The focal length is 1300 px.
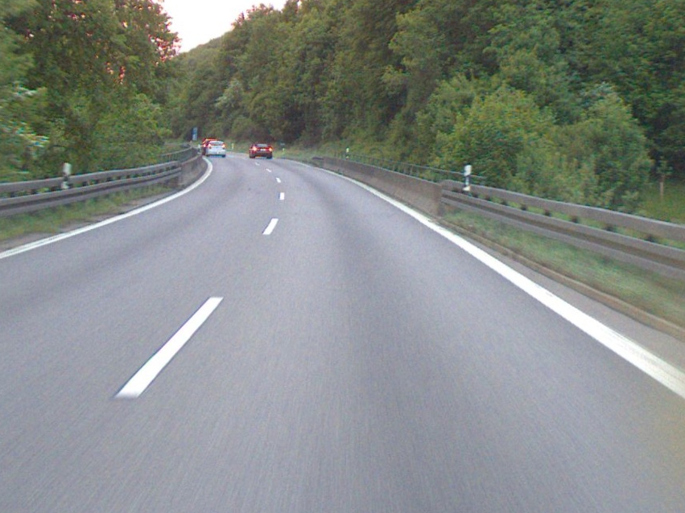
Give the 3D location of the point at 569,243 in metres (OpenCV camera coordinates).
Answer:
(3.47, -0.19, 19.74)

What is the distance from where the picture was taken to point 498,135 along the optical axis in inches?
2580

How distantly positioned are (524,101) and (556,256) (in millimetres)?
58511

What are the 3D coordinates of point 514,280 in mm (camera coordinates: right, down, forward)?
(2315, 299, 17454)

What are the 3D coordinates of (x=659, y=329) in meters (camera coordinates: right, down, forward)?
(3.06, 0.67, 12.50)

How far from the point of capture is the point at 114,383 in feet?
30.4

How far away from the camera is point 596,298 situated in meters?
15.2

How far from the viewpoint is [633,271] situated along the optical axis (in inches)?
604

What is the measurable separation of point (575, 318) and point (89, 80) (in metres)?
46.7

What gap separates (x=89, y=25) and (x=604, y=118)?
3269cm

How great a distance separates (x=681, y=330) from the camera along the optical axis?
12.0m

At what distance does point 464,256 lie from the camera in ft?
70.7

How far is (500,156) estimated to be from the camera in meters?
66.3

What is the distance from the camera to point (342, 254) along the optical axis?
2153cm

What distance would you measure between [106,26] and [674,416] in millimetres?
45285

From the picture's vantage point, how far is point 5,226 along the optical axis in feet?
81.8

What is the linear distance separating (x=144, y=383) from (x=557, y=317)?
213 inches
